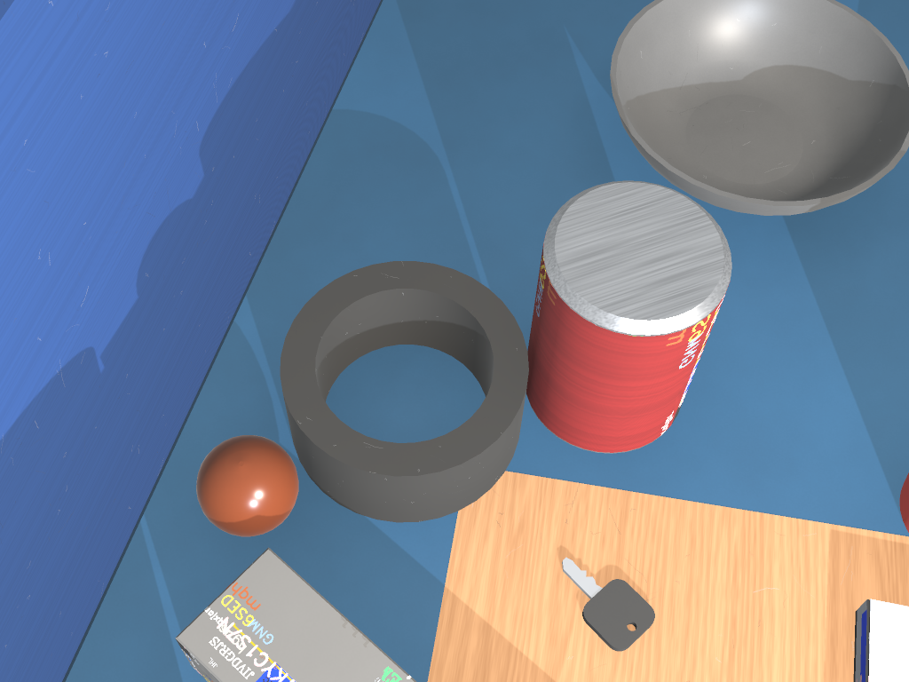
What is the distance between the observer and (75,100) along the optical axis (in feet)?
1.654

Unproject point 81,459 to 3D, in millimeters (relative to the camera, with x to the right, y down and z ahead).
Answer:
(-191, 61, 606)

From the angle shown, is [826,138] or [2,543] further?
[826,138]

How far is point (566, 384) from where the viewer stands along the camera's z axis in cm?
49.6

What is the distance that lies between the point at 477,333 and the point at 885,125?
250 mm

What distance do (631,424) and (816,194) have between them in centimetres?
17.9

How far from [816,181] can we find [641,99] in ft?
0.329

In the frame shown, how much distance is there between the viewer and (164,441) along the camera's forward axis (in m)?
0.719

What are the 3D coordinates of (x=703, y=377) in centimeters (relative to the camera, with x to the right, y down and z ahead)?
(11.7, 1.7, 55.9)

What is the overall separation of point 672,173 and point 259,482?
0.245m

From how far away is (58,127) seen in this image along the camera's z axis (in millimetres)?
496

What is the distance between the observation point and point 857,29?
62.4 cm

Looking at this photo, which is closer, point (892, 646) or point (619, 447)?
point (892, 646)

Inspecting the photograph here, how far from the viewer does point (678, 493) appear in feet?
1.733

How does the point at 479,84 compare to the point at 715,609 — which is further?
the point at 479,84

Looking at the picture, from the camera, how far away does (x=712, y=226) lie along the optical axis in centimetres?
46.8

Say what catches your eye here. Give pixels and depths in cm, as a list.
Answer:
- bowl (762,100): 64.5 cm
- key (612,608): 49.6 cm

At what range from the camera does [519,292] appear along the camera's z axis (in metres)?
0.582
